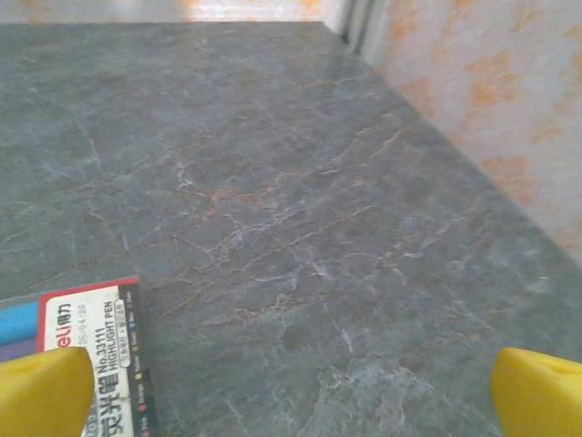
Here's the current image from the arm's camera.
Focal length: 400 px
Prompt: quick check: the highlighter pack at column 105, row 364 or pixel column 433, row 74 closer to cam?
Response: The highlighter pack at column 105, row 364

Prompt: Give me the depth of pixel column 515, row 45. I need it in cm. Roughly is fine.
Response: Roughly 33 cm

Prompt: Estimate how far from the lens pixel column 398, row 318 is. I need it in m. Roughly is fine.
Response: Roughly 0.21 m

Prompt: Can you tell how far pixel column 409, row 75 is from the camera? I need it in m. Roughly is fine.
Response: Roughly 0.44 m

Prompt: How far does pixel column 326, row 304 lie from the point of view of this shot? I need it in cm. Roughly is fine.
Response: Roughly 20 cm

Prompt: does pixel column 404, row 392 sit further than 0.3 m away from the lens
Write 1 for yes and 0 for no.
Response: 0

